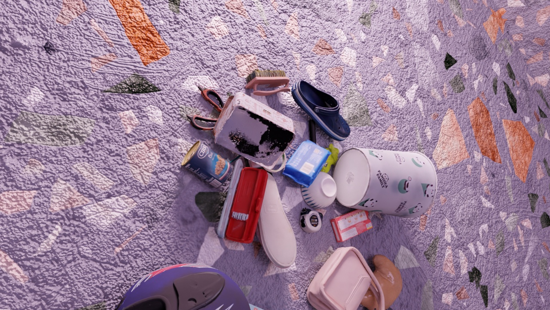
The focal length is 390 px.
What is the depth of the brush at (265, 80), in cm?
118.7
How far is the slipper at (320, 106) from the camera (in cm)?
125.8
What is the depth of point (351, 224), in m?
1.253
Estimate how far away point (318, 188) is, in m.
1.170
